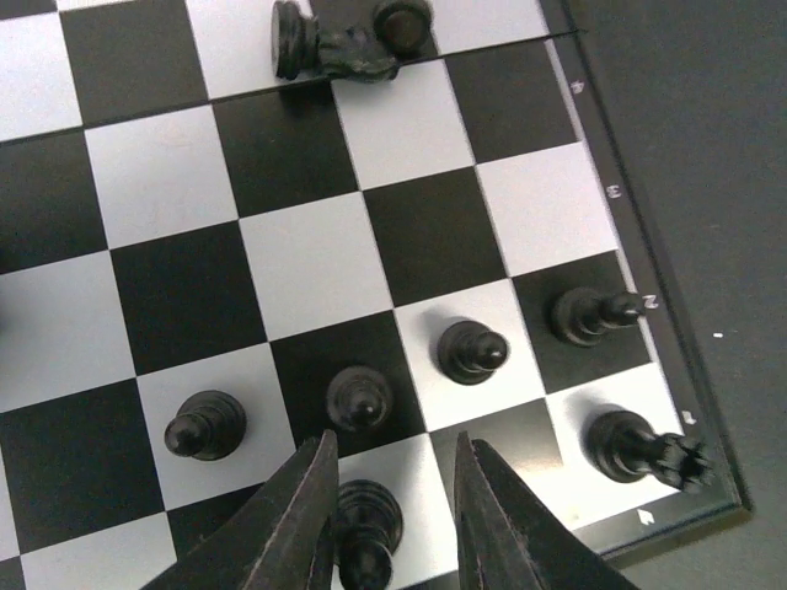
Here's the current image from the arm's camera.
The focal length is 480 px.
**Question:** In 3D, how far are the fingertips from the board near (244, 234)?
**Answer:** 6.6 centimeters

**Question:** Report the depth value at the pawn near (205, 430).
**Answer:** 9.4 centimeters

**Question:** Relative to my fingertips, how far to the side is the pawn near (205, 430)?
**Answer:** left: 3.8 centimeters

